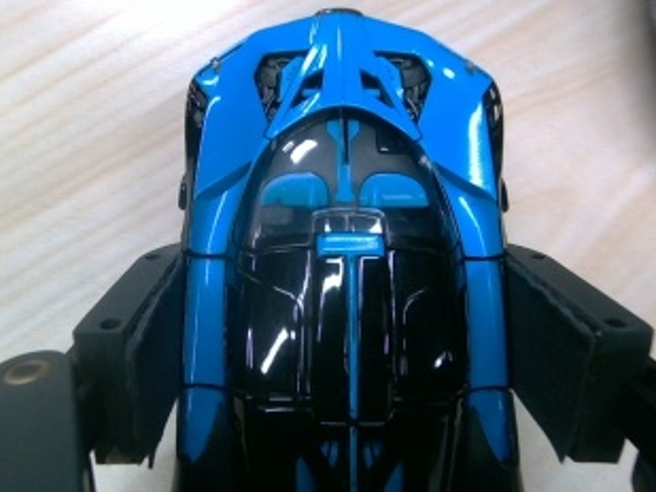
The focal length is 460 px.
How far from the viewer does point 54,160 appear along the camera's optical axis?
12.6 cm

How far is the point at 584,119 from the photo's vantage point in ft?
0.48

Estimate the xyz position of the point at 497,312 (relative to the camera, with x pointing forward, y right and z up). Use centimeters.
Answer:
(8.3, 3.0, -1.2)

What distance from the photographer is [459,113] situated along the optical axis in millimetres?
88

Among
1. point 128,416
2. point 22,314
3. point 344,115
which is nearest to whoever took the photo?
point 128,416

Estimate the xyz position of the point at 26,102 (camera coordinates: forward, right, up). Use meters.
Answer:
(0.132, -0.091, 0.043)

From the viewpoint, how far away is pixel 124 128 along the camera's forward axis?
13.1 cm

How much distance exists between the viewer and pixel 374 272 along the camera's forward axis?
7.5 centimetres

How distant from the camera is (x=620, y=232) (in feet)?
0.44

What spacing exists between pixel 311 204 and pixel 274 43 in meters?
0.04

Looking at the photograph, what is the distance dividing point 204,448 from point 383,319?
0.123 feet

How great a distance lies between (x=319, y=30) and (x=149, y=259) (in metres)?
0.06

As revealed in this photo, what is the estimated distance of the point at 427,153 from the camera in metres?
0.08

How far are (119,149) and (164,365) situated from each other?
8.1 centimetres

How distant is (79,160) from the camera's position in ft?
0.42

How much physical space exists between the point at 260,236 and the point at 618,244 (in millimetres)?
107

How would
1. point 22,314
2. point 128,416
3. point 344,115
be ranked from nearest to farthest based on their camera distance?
point 128,416 < point 344,115 < point 22,314

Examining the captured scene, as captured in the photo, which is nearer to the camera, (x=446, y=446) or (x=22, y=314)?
(x=446, y=446)

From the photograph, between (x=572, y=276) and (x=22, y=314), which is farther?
(x=22, y=314)

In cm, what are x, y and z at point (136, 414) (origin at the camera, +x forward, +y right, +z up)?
(6.3, -2.7, -2.4)

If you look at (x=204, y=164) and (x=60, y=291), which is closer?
(x=204, y=164)

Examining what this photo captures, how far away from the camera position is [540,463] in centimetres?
10.8

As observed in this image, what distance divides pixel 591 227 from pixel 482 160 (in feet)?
0.22
